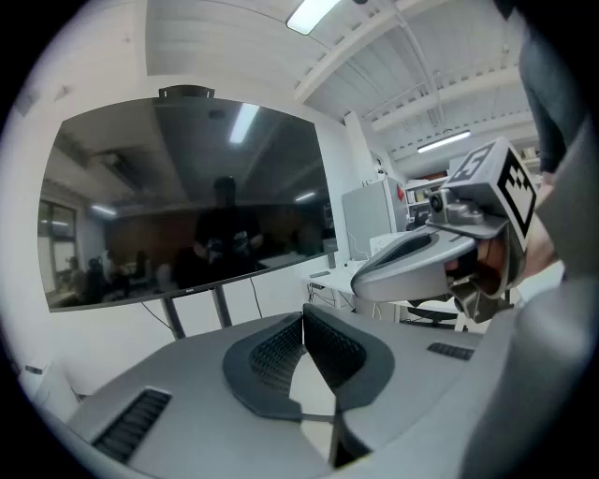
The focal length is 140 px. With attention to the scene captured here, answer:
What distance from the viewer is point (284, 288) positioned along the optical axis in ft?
3.504

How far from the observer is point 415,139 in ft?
7.552

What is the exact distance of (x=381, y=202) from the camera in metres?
1.212

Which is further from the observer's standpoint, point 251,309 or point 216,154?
point 251,309

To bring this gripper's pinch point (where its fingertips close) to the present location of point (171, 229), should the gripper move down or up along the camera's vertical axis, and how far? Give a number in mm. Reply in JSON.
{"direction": "up", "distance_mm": 75}

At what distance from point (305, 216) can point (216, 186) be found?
350mm

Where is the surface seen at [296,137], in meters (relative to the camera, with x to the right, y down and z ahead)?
(-0.019, -0.464, 0.571)

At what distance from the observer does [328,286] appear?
0.918 meters

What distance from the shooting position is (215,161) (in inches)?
15.45

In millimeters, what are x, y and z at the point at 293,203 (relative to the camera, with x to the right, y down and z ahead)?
(-27, -135, 551)

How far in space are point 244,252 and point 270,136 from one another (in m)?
0.476

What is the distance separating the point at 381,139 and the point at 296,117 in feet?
8.439

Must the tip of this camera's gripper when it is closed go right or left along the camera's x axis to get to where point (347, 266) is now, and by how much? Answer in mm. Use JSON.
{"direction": "right", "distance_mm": 438}

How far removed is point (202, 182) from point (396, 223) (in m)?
1.419

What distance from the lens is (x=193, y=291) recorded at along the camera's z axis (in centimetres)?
34.1

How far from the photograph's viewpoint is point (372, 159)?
1735 mm

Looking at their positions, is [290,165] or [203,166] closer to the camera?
[203,166]

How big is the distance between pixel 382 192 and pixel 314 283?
103.8cm

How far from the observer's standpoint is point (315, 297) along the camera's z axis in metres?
1.221

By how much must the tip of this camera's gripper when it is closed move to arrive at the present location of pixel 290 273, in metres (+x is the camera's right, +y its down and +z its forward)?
(-0.086, 0.239, 0.994)

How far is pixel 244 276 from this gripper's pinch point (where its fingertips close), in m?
0.384

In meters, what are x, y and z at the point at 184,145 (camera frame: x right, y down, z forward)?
(-0.373, -0.298, 0.331)

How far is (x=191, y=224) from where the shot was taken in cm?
35.3

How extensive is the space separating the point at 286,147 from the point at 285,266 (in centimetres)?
49.6

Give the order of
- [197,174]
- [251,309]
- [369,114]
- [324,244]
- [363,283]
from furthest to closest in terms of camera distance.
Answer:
[369,114] > [251,309] > [324,244] > [197,174] > [363,283]

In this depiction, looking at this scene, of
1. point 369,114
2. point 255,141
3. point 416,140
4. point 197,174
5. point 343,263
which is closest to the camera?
point 197,174

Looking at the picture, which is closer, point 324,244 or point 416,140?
point 324,244
